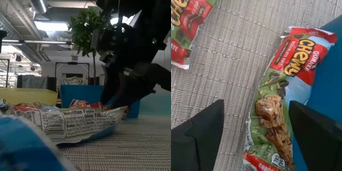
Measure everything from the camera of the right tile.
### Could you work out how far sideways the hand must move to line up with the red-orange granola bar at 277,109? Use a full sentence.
To be in line with the red-orange granola bar at 277,109, the fingertips should slide 0.016 m to the right.

